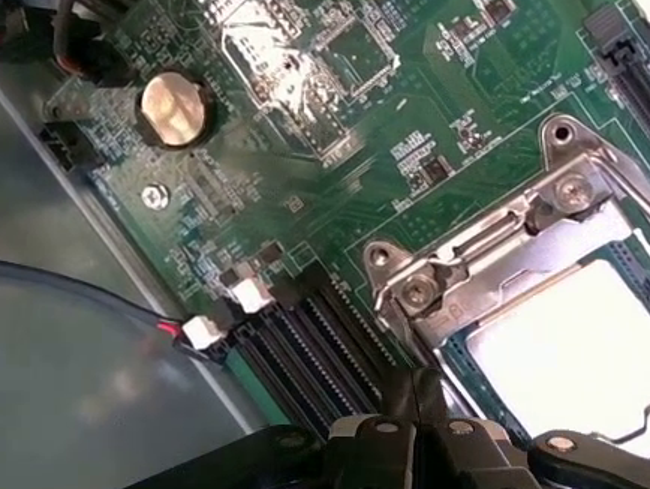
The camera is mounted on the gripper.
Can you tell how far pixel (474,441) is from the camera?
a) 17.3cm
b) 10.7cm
b) 10.7cm
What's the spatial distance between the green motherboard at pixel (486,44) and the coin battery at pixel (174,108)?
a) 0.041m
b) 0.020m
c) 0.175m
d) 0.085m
d) 0.085m
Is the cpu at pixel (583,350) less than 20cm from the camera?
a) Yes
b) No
a) Yes
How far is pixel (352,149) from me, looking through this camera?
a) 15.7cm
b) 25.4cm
a) 15.7cm
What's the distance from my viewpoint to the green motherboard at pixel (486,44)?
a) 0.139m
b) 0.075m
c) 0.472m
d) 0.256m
a) 0.139m
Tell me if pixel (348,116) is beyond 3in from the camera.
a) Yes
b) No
a) Yes
